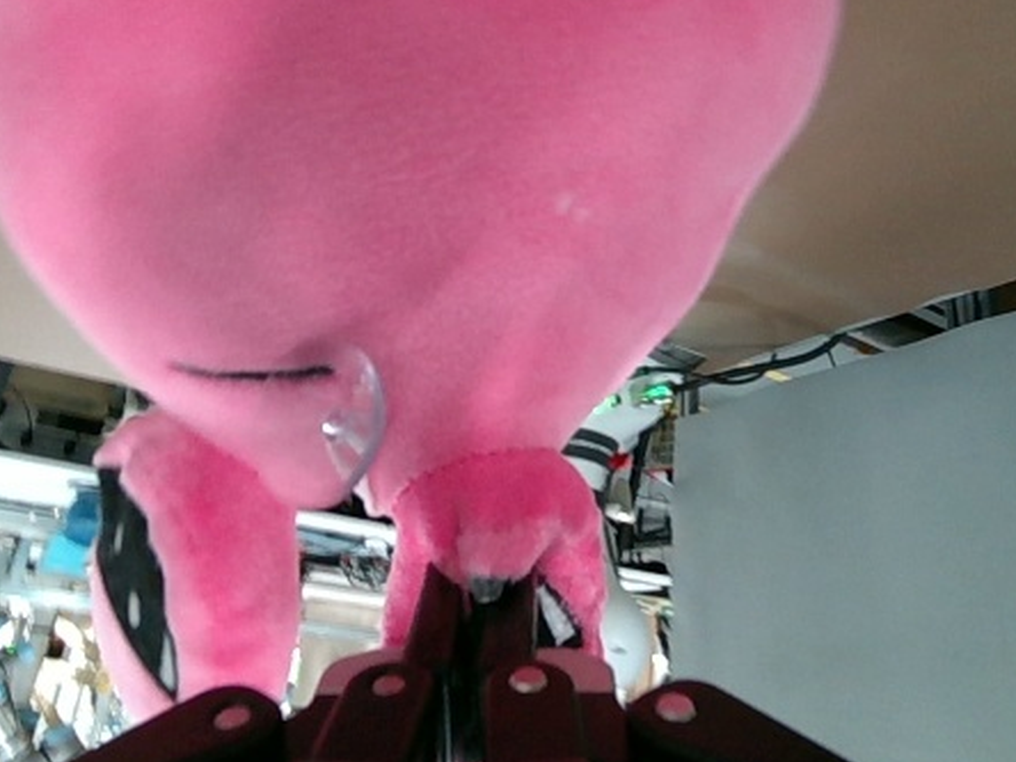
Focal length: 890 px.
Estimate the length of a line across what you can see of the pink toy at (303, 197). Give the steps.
Real size ≈ 15.0 cm
Edge pixels: (12, 241), (800, 124)
Apparent size = √((800 - 12)² + (241 - 124)²) = 797 px
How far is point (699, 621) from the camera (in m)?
1.861
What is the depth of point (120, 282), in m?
0.155
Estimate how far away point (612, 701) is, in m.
0.118
